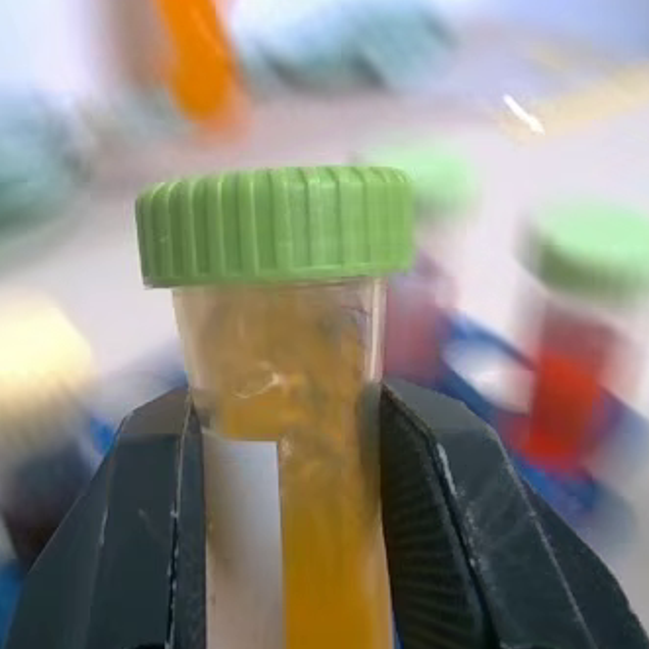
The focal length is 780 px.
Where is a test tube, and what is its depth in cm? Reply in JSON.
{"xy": [600, 259], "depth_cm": 19.4}
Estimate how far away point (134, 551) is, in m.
0.068
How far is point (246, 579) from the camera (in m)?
0.094
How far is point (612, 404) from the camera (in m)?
0.234
